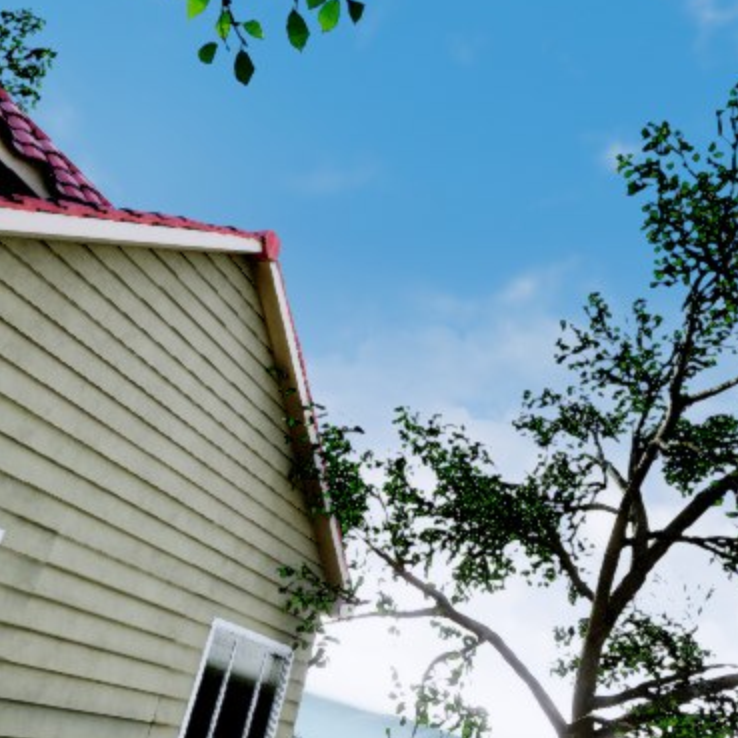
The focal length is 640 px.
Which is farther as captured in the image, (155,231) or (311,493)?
(311,493)

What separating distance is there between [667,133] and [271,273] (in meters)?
4.92

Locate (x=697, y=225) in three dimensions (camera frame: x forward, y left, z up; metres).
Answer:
(8.01, -3.74, 1.68)

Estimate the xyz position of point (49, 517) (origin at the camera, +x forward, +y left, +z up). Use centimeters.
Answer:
(498, 265, -122)

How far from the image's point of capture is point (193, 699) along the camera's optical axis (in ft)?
21.8

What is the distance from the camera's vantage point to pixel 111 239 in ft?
17.2

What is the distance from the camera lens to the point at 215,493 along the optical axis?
697cm

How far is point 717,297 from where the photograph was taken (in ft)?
29.2

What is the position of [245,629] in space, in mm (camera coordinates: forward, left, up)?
(7508, 1516, -3083)

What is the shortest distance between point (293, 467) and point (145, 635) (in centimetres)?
303

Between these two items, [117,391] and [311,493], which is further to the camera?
[311,493]

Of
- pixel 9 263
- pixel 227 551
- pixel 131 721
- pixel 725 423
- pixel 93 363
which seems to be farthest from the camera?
pixel 725 423

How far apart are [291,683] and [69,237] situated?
6.48 m

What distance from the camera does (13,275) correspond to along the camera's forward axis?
4663mm

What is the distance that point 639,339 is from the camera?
39.0 ft

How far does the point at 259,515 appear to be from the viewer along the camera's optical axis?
777cm

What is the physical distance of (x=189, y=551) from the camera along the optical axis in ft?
21.6

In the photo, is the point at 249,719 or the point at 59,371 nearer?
the point at 59,371

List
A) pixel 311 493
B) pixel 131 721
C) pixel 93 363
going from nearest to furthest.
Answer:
pixel 93 363 → pixel 131 721 → pixel 311 493

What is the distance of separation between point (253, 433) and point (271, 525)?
1.25m

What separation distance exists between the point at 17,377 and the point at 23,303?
1.94ft

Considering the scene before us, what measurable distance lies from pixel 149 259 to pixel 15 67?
1676 cm

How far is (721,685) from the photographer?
34.2ft
